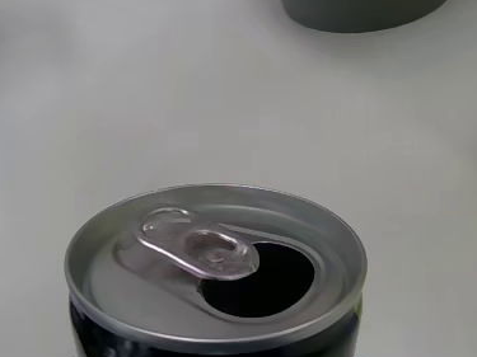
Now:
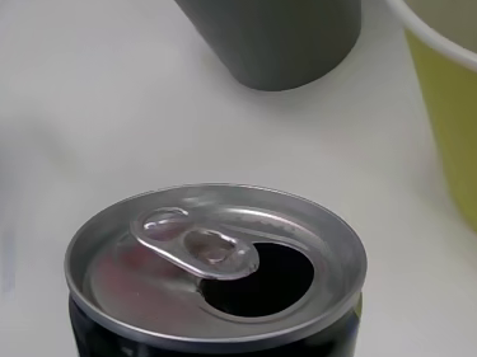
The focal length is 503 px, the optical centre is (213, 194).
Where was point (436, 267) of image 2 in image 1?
out of view
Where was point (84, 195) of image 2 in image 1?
[69, 88]
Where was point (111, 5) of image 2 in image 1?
out of view
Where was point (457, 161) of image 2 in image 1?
out of view
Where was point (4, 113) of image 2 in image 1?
[23, 5]
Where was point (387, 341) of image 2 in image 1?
[396, 330]
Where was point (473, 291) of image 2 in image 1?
out of view
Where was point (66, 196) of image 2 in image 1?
[49, 86]
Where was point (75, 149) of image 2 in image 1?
[81, 47]
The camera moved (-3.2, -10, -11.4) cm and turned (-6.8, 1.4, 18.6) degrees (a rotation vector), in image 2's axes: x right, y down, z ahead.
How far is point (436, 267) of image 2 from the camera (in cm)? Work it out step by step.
In image 1: out of view, so can't triangulate
Depth by eye ≈ 37.4 cm
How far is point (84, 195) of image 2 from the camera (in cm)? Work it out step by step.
In image 1: (69, 88)
Lens distortion: small
Without the rotation = (69, 88) rotated by (6.8, -1.4, -18.6) degrees = (15, 80)
Shift in y = 80 - 195 = -115 px
Pixels from centre = 80 - 194 = -114 px
Depth = (focal length × move down - pixels from centre × move ahead) / shift = (503 × (-10) - (-114) × (-11.4)) / (-115) = (-5030 - 1299.6) / (-115) = -6329.6 / (-115) = 55.0 cm
